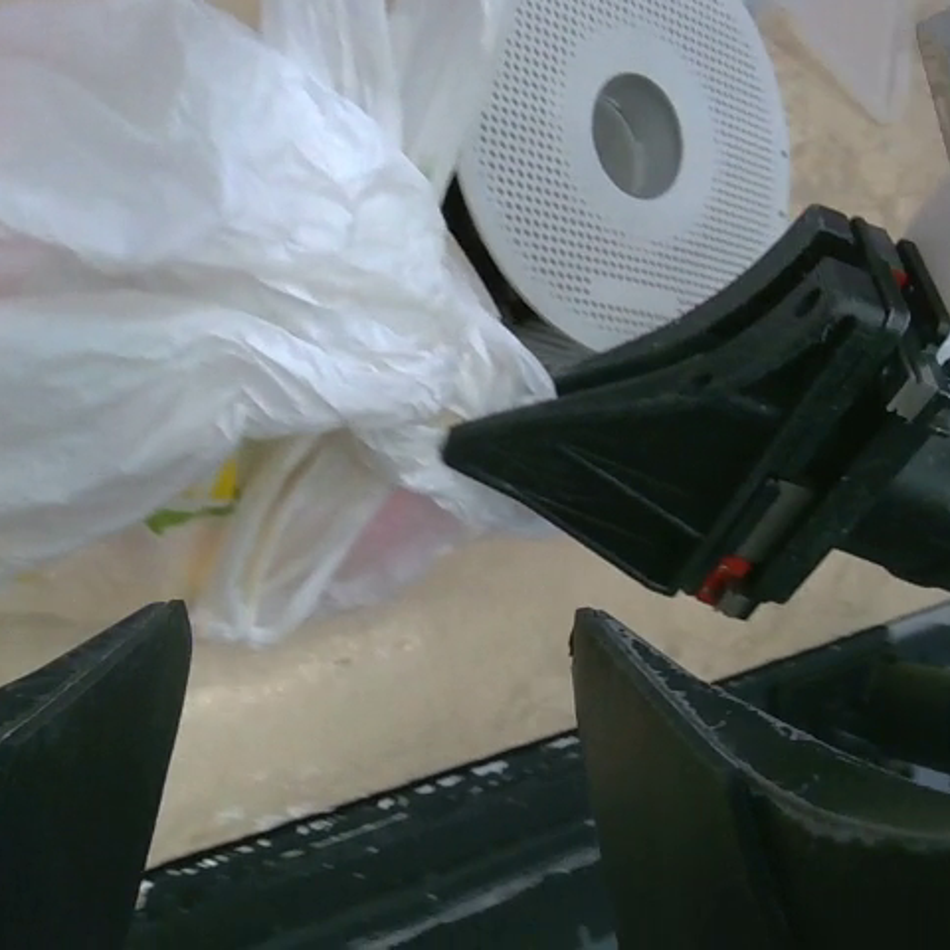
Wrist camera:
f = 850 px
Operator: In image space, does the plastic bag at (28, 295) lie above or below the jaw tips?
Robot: The plastic bag at (28, 295) appears above the jaw tips in the photo.
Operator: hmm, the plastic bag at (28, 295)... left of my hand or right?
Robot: Left, no doubt.
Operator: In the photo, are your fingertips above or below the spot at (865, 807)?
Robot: In the photo, the fingertips are above the spot at (865, 807).
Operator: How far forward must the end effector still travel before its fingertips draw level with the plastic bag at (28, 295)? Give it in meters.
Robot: 0.067 meters forward.
